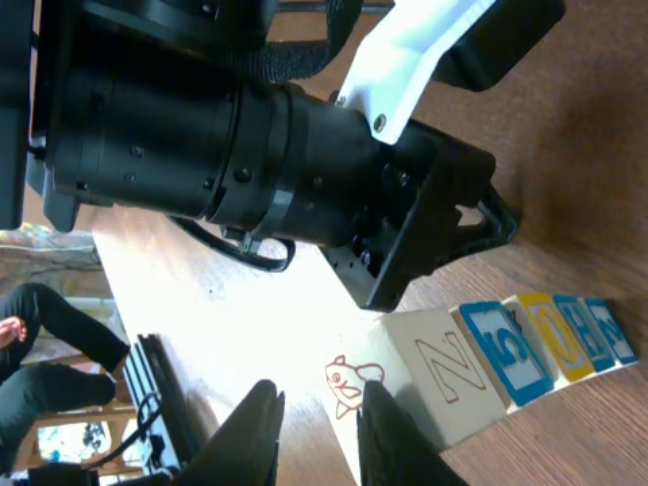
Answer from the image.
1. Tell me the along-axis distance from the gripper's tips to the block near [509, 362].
Roughly 0.022 m.
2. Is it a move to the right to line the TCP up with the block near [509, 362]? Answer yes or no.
yes
